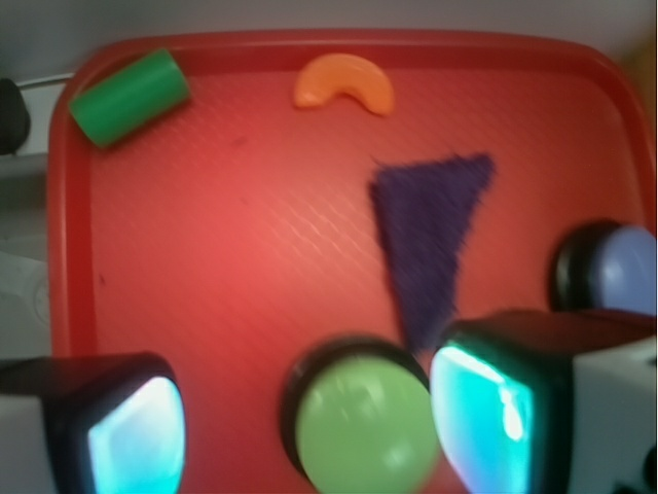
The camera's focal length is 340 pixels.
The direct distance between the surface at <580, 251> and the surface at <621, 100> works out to 13.7 cm.
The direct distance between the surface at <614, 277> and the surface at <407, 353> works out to 13.3 cm.
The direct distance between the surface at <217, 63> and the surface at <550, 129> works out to 22.7 cm.
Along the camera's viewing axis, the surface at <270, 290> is 19.5 cm out.
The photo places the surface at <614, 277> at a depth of 18.7 cm.
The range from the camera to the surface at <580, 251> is 19.9 cm.
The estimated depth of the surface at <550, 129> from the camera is 22.3 cm.
